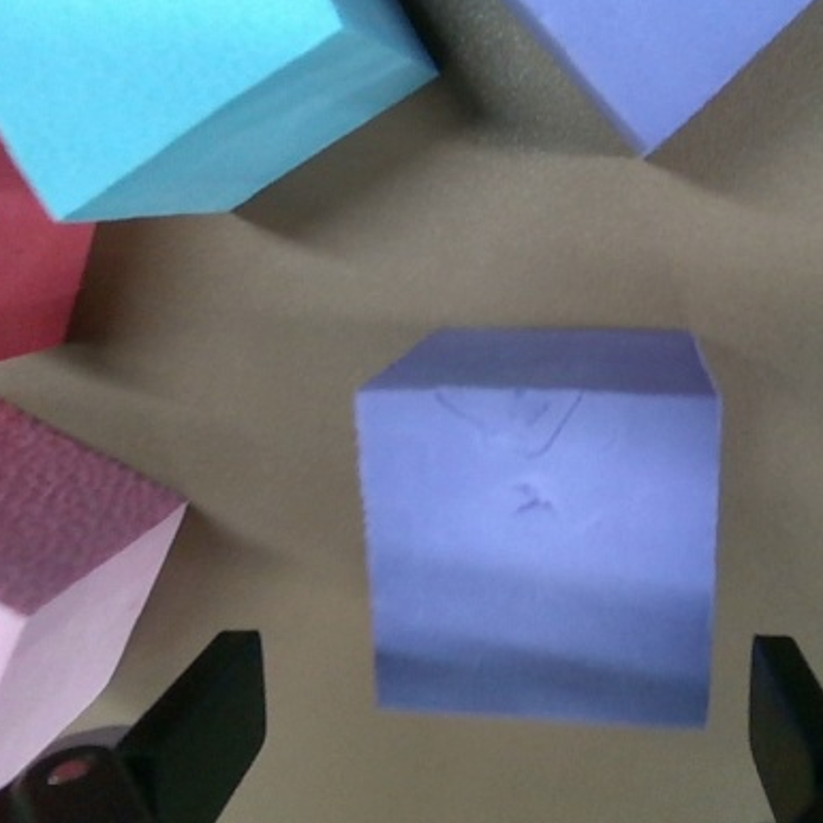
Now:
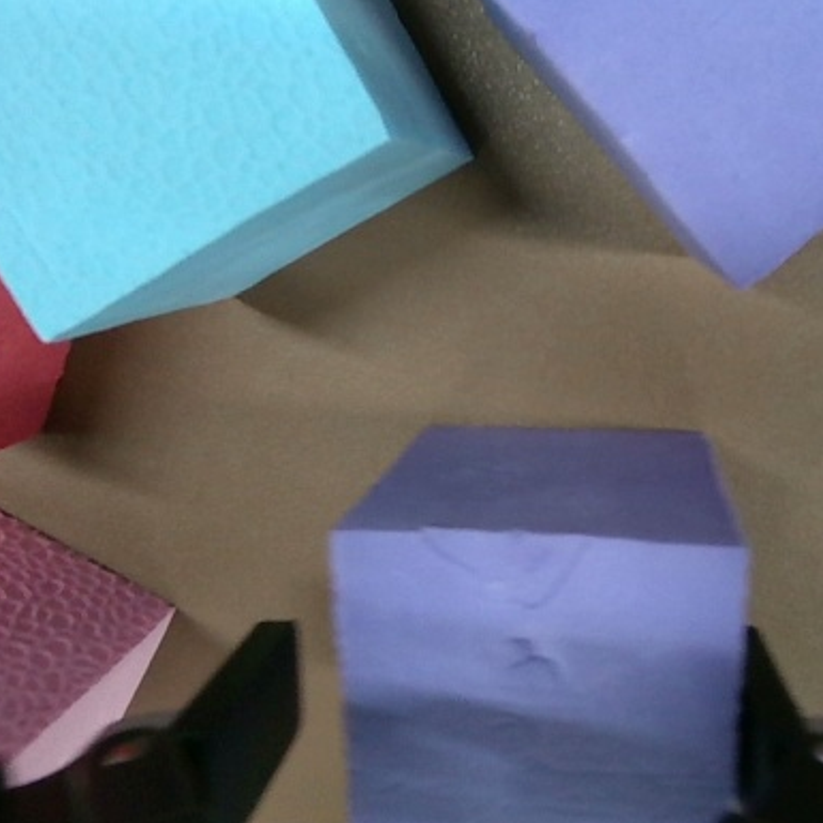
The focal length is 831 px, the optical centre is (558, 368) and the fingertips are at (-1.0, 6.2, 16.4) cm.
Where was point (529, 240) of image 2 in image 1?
[493, 149]
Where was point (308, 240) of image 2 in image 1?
[293, 149]
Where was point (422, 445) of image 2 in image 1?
[425, 342]
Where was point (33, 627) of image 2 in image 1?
[60, 507]
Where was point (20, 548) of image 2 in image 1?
[47, 446]
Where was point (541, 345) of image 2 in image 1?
[513, 246]
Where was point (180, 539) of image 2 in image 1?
[191, 438]
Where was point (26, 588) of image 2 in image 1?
[54, 478]
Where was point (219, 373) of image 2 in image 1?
[219, 283]
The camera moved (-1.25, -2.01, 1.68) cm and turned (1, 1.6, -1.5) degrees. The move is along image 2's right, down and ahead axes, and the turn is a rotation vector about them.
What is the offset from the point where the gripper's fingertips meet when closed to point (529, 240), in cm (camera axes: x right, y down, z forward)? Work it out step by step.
Match in image 1: (493, 149)
Lens distortion: small
With the camera's turn undone = (493, 149) rotated by (-1, -1.6, 1.5) degrees = (476, 162)
Disparity in y = 162 - 240 = -78 px
Pixels from centre = 162 - 368 = -206 px
Depth = (focal length · move down - pixels from centre · move ahead) / disparity = (831 · (-2.01) - (-206) · 1.68) / (-78) = (-1670.31 - (-346.08)) / (-78) = -1324.23 / (-78) = 17.0 cm
Right of the camera = (x - centre x) · depth / focal length = (529 - 558) · 17.0 / 831 = -0.6 cm
Down from the camera = (y - centre y) · depth / focal length = (240 - 368) · 17.0 / 831 = -2.6 cm
From the fingertips = (right, down, depth) - fingertips = (-0.6, -2.6, 17.0) - (-1.0, 6.2, 16.4) = (0.4, -8.8, 0.6) cm
Would the fingertips close on that exact spot? no
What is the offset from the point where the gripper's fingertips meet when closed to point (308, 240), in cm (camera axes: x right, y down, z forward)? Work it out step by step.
Match in image 1: (293, 149)
Lens distortion: small
With the camera's turn undone = (293, 149) rotated by (-1, -1.6, 1.5) degrees = (274, 155)
Disparity in y = 155 - 240 = -85 px
Pixels from centre = 155 - 368 = -213 px
Depth = (focal length · move down - pixels from centre · move ahead) / disparity = (831 · (-2.01) - (-213) · 1.68) / (-85) = (-1670.31 - (-357.84)) / (-85) = -1312.47 / (-85) = 15.4 cm
Right of the camera = (x - centre x) · depth / focal length = (308 - 558) · 15.4 / 831 = -4.6 cm
Down from the camera = (y - centre y) · depth / focal length = (240 - 368) · 15.4 / 831 = -2.4 cm
From the fingertips = (right, down, depth) - fingertips = (-4.6, -2.4, 15.4) - (-1.0, 6.2, 16.4) = (-3.6, -8.6, -1.0) cm
Would the fingertips close on that exact spot? no
